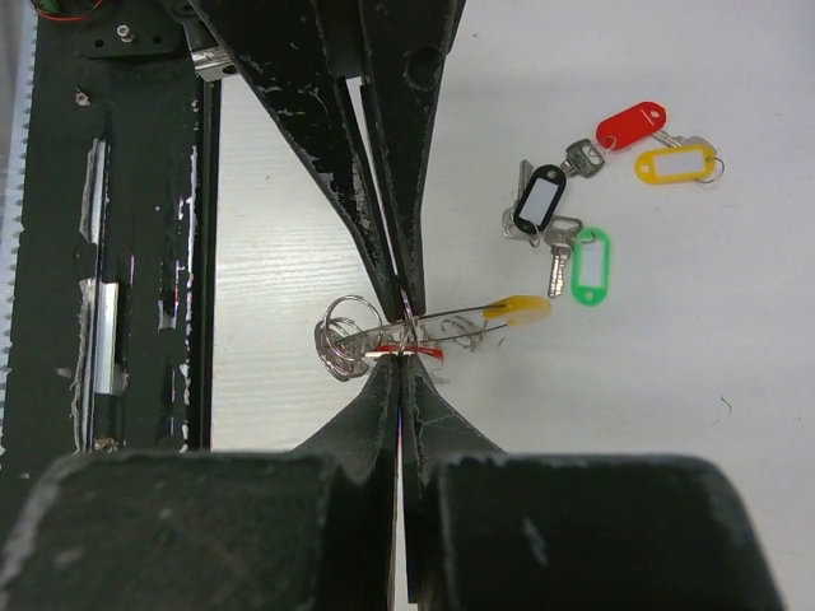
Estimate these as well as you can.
> How far is the red-tagged key at pixel (634, 124) in front of your fingers, counting only the direction they point?
About 206 mm
> How far to go forward till I'm level with the yellow-tagged key at pixel (692, 162)?
About 186 mm
> How far ahead, along the approach direction, is the green tag at pixel (592, 245) from the gripper fingers?
About 141 mm
